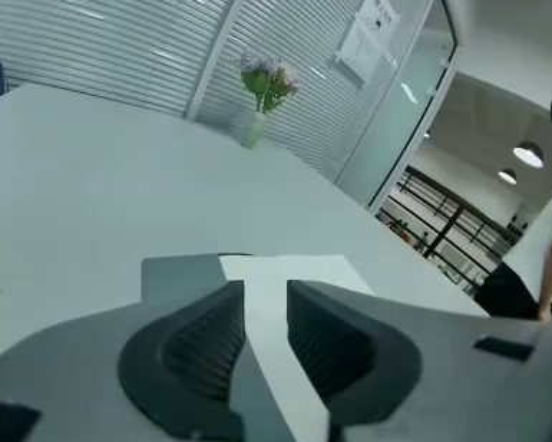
real distance pixel (278, 256) to the white page at (293, 270) ... 3 cm
pixel (267, 172) vs pixel (400, 22) nearer ... pixel (267, 172)
